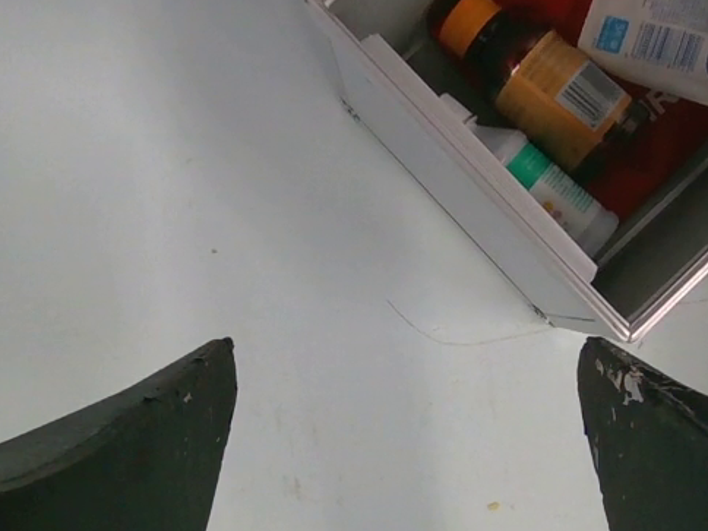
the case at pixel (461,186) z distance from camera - 23.7 cm
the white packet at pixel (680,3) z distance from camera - 25.6 cm
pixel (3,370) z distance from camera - 34.1 cm
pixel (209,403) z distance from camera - 13.3 cm
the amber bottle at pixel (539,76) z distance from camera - 27.0 cm
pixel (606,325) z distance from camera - 20.3 cm
